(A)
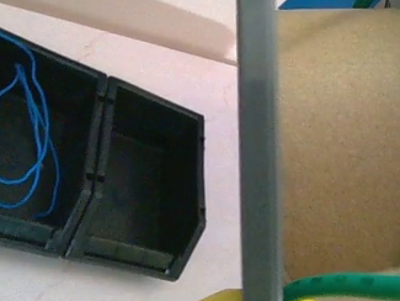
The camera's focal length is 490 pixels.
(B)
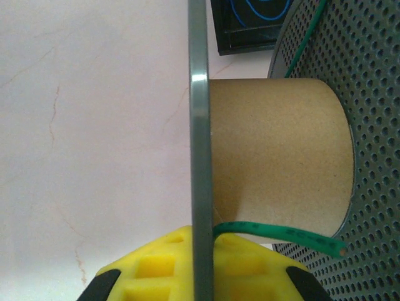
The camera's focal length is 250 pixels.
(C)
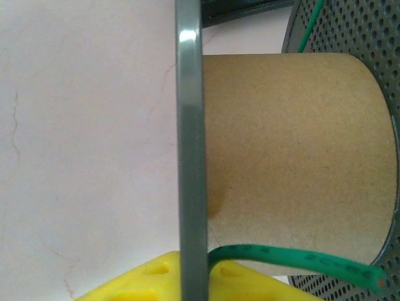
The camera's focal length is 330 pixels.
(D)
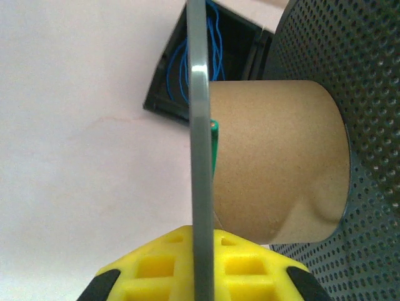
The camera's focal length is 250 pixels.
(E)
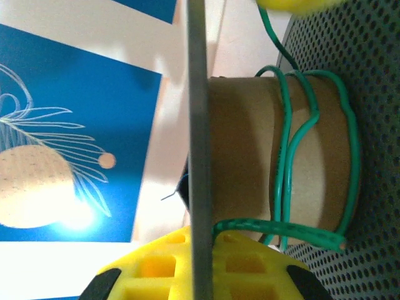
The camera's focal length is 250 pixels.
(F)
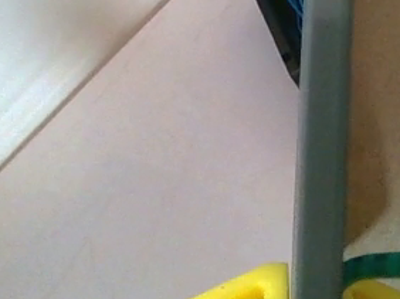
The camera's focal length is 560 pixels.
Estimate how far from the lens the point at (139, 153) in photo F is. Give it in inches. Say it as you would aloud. twenty-three inches
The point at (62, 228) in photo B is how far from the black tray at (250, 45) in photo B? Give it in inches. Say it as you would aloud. fourteen inches
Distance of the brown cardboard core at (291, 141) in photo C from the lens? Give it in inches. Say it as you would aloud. four inches
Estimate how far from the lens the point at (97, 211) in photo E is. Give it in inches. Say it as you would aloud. twenty-two inches
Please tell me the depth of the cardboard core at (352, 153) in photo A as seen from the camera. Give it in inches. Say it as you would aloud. four inches
